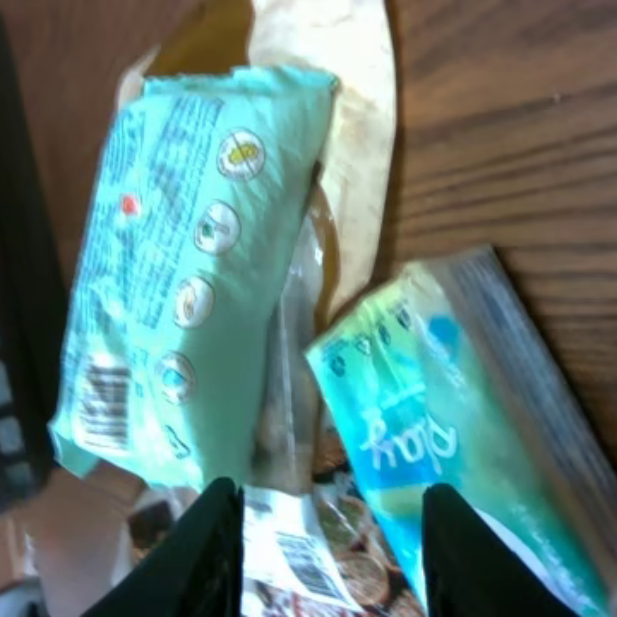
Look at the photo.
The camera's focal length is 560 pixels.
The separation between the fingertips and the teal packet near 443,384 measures 3 centimeters.
